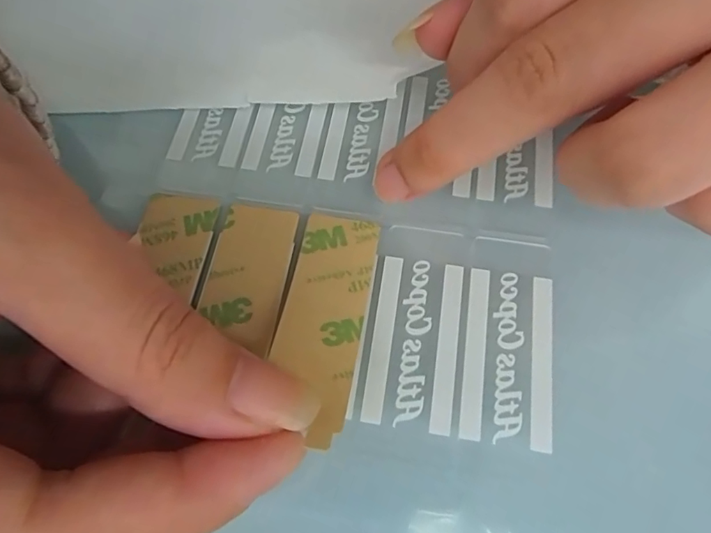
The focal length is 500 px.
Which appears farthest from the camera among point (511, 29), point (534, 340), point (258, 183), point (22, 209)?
point (258, 183)

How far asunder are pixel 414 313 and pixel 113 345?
0.223 ft

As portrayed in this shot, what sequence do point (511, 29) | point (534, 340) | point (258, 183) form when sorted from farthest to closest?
point (258, 183) → point (534, 340) → point (511, 29)

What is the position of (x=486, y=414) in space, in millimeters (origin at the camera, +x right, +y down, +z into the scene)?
(29, 33, 113)

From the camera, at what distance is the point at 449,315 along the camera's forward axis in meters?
0.12

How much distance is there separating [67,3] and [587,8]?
0.579ft

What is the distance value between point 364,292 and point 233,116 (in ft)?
0.23

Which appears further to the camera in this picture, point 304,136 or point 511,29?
point 304,136

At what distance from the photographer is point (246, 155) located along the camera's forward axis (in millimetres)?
144

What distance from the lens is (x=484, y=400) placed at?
0.11 meters

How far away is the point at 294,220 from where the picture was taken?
13.5 cm

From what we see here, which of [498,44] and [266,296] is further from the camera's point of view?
[266,296]

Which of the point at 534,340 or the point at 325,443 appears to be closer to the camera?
the point at 325,443

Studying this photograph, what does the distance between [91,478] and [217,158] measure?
93 mm

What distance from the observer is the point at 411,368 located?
0.12m

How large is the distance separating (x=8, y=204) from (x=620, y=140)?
0.305ft

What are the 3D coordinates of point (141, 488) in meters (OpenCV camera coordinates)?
(-0.032, 0.034, 0.076)

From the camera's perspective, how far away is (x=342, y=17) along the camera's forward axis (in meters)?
0.16

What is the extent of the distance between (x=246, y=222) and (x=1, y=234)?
66mm

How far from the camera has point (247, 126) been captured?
0.487 ft

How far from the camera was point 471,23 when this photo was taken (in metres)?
0.11

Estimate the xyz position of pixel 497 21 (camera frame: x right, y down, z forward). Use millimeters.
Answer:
(28, -48, 99)

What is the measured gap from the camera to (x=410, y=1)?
0.17m
